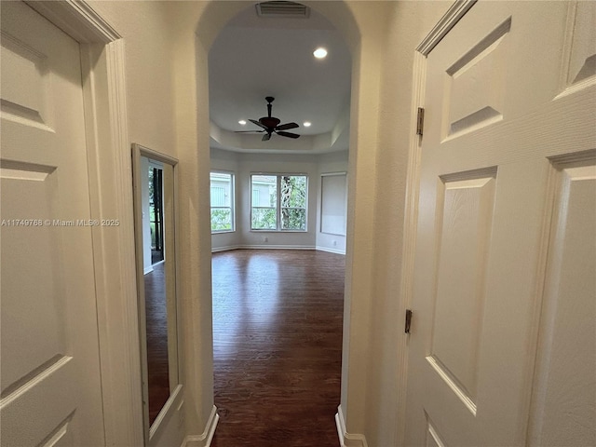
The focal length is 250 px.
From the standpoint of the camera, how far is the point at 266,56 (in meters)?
3.11

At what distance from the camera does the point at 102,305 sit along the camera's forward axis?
92cm

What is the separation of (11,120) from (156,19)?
84 cm

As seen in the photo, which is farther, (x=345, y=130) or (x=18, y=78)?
(x=345, y=130)

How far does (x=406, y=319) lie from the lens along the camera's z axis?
103 centimetres

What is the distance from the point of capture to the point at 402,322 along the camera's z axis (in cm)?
105

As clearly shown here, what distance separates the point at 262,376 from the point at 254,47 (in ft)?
11.2

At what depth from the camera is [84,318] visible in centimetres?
88

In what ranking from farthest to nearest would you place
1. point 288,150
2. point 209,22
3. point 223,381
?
point 288,150
point 223,381
point 209,22

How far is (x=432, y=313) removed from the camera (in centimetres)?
87

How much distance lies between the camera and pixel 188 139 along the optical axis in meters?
1.36

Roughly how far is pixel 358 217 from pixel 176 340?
1.20 metres

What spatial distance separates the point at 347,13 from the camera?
1.32 metres

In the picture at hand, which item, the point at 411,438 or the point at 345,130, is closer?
the point at 411,438

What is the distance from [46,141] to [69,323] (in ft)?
1.89

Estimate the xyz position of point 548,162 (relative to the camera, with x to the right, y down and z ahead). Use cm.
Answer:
(47, -12, 48)

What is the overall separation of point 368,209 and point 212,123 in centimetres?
534

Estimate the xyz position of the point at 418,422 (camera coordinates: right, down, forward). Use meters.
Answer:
(0.44, 0.73, 0.94)

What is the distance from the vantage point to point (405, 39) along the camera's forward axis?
1087 millimetres

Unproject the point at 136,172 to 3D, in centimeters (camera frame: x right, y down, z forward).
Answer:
(-64, -20, 101)

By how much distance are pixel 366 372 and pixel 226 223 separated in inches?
254

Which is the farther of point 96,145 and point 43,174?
point 96,145

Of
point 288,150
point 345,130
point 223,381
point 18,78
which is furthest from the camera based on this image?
point 288,150
